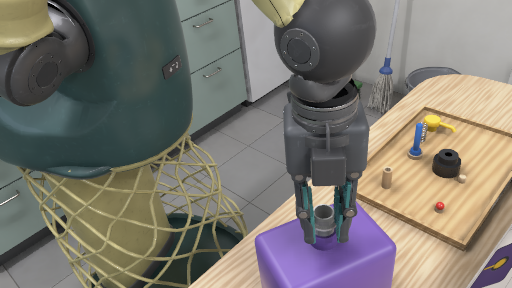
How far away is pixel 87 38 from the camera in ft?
2.43

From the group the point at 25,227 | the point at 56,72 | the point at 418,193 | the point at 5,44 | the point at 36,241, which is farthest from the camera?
the point at 36,241

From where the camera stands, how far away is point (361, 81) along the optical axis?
2682 millimetres

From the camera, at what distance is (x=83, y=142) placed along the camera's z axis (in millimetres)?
860

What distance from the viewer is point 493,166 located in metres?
0.80

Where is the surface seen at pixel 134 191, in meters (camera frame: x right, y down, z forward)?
(-0.283, 0.110, 0.995)

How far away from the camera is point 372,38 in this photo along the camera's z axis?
1.146ft

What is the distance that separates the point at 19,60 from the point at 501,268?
0.74 metres

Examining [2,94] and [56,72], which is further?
[56,72]

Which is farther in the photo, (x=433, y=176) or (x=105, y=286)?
(x=105, y=286)

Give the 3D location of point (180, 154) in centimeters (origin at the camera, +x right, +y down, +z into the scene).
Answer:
(-20.2, 2.8, 114.3)

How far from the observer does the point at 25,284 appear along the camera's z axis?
169.8cm

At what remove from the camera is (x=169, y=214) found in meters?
1.59

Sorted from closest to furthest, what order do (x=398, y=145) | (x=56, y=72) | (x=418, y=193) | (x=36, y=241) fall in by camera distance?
(x=56, y=72) → (x=418, y=193) → (x=398, y=145) → (x=36, y=241)

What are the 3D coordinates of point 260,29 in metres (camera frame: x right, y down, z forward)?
(0.024, -0.622, 2.324)

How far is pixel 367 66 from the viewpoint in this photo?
8.509 feet

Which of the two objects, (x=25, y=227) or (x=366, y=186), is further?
(x=25, y=227)

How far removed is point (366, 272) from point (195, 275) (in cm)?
94.8

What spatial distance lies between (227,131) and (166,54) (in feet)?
5.11

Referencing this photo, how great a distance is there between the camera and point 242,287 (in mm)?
655

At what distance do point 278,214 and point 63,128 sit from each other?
46.4cm

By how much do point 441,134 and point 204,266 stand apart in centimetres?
86.8

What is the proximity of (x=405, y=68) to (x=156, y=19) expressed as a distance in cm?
192.8
